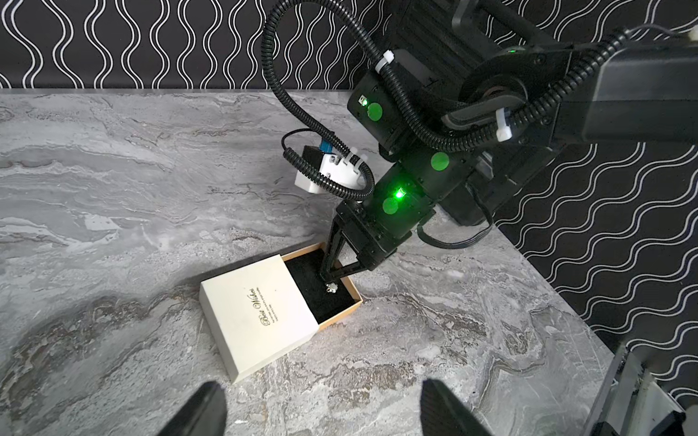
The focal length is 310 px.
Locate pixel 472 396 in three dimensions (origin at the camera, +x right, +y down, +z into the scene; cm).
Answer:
(15.2, 20.9, 39.8)

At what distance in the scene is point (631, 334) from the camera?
59.5 cm

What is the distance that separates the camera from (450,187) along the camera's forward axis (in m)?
0.295

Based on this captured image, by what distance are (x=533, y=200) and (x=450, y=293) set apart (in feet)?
1.003

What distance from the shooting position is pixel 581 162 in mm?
594

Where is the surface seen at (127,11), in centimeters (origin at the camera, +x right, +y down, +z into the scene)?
(-31.9, -27.7, 42.7)

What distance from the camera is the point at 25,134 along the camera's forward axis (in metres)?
0.342

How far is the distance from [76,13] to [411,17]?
513mm

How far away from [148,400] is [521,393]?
44.9 cm

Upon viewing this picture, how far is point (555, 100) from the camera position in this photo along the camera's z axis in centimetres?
21.7

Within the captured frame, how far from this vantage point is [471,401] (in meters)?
0.393

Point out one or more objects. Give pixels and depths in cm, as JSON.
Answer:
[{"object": "jewelry box", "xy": [257, 314], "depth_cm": 30.3}]

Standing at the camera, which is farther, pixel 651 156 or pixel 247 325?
pixel 651 156

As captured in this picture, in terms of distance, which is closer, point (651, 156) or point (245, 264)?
point (245, 264)

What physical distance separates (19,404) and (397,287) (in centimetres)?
40.1

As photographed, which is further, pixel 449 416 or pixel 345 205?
pixel 345 205

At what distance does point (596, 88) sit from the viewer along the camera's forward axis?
21.5 centimetres

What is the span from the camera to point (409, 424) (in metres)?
0.342
